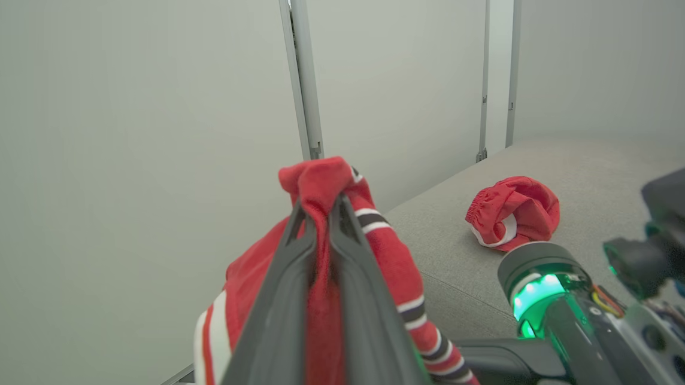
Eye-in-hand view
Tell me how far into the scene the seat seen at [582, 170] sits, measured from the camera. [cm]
roughly 75.2 cm
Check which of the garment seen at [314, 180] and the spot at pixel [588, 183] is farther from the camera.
the spot at pixel [588, 183]
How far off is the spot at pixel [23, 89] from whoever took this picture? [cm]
roughly 40.2 cm
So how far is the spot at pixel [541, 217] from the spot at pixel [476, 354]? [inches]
roughly 17.3 in
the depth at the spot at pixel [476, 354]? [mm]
roughly 112 mm
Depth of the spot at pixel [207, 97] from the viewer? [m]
roughly 0.597 m
